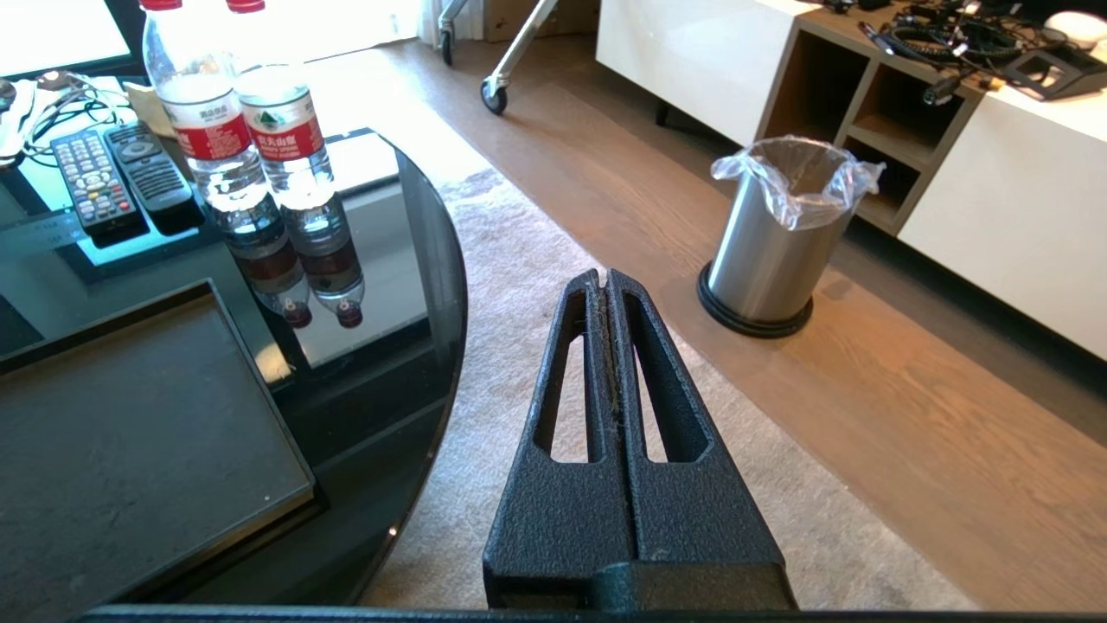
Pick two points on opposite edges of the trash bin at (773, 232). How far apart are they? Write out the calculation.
Physical size ≈ 36.5 cm
Edge pixels: (738, 331), (808, 140)
Size in pixels = √((808 − 738)² + (331 − 140)²) = 203 px
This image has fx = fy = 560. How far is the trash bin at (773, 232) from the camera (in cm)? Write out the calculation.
Depth = focal length × physical size / size in pixels = 560 × 36.5 / 203 = 100.7 cm
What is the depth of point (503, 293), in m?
1.13
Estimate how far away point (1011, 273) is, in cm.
97.6
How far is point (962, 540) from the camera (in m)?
0.82
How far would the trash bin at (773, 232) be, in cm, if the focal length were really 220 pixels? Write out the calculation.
Depth = focal length × physical size / size in pixels = 220 × 36.5 / 203 = 39.6 cm
